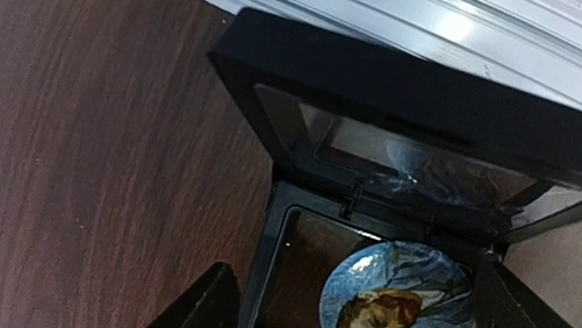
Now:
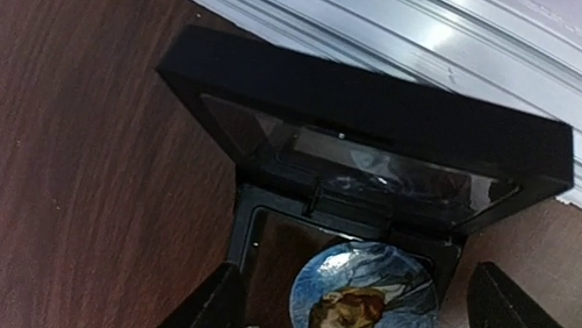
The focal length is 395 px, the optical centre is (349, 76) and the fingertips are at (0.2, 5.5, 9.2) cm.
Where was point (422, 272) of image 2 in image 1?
[464, 281]
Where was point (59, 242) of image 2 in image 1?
[85, 261]
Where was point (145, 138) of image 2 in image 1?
[172, 152]
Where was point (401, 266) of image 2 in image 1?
[444, 273]
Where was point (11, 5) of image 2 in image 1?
[24, 19]
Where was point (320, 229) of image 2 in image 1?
[357, 232]
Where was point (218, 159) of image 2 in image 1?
[252, 170]
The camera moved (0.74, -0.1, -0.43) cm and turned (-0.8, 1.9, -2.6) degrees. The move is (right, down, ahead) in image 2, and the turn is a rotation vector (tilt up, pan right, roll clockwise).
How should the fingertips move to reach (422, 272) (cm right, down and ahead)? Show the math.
Match in image 1: (464, 281)
Lens distortion: too large to triangulate
Estimated depth ≈ 9.9 cm
Right of the camera ≈ 2.0 cm
Down from the camera ≈ 5.4 cm
From the fingertips = (right, down, depth) - fingertips = (2.0, 5.4, 9.9) - (0.2, 5.5, 9.2) = (1.8, -0.1, 0.7) cm
Between the fingers? maybe
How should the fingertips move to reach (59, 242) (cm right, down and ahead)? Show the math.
Match in image 1: (85, 261)
Lens distortion: too large to triangulate
Estimated depth ≈ 13.8 cm
Right of the camera ≈ -13.5 cm
Down from the camera ≈ 7.7 cm
From the fingertips = (right, down, depth) - fingertips = (-13.5, 7.7, 13.8) - (0.2, 5.5, 9.2) = (-13.7, 2.2, 4.6) cm
Between the fingers? no
